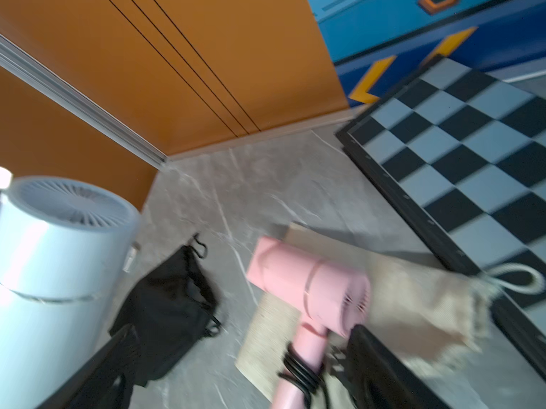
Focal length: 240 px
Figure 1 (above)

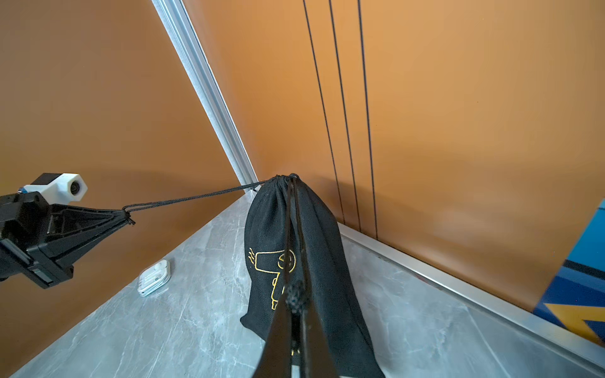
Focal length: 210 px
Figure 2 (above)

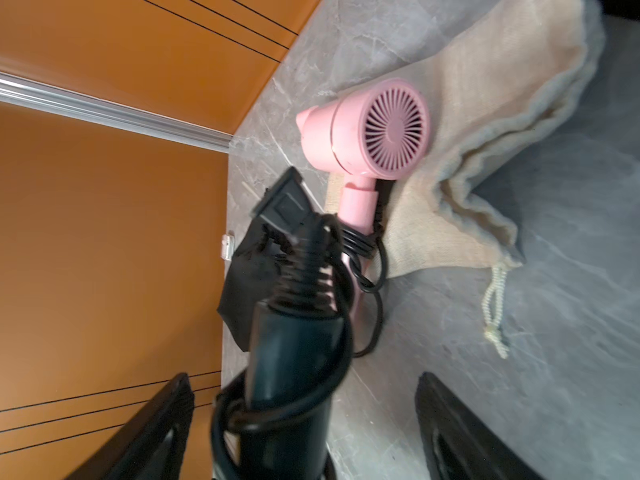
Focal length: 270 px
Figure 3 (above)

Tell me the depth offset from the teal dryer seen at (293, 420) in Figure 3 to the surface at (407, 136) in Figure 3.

About 4.7 in further away.

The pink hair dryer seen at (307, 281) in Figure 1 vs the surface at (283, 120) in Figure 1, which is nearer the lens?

Closer: the pink hair dryer seen at (307, 281) in Figure 1

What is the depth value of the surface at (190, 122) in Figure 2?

That's 20.7 in.

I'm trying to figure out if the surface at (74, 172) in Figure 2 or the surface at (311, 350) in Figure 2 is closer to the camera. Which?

The surface at (311, 350) in Figure 2 is nearer.

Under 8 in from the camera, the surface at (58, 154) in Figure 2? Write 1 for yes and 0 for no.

0

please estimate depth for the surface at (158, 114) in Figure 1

That's 23.3 in.

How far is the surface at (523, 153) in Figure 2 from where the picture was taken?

7.5 in, roughly.

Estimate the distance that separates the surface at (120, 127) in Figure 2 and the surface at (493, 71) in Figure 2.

Roughly 23.3 in in a straight line.

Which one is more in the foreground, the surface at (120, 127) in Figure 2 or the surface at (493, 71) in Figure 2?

The surface at (493, 71) in Figure 2 is closest.

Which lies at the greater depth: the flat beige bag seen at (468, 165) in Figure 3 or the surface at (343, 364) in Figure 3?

The flat beige bag seen at (468, 165) in Figure 3 is the farther one.

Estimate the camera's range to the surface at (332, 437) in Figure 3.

12.3 in from the camera.

